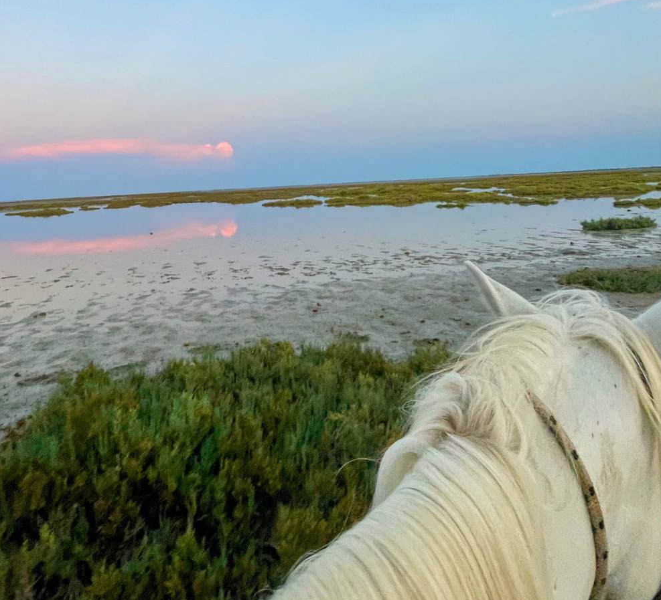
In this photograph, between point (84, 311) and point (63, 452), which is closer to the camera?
point (63, 452)

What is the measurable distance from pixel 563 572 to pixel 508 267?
37.2 feet

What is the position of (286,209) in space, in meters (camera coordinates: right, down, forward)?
(-3.62, -7.57, 36.18)

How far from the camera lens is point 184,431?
2.88m

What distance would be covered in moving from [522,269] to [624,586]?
1072cm

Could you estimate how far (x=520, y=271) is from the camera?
1098 centimetres

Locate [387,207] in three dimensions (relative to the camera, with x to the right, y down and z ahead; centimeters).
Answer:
(429, -699, 3301)

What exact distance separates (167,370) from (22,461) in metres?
2.09

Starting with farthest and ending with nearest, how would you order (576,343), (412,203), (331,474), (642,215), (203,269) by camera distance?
1. (412,203)
2. (642,215)
3. (203,269)
4. (331,474)
5. (576,343)

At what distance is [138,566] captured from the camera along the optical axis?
6.33ft

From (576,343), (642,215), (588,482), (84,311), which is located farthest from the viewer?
(642,215)

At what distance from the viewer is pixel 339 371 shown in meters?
4.54

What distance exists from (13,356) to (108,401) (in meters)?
3.90

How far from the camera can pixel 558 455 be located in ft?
3.35

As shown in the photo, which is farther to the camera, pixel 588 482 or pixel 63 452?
pixel 63 452

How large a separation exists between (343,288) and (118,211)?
1567 inches

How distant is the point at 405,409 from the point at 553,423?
2.69 metres

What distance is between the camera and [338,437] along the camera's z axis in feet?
10.4

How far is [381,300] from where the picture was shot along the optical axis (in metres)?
8.93

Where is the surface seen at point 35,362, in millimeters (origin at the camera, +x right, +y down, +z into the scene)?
(-4073, 857, 5988)

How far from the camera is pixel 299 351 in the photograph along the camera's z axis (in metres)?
6.14

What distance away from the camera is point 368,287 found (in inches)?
396

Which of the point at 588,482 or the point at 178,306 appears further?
the point at 178,306
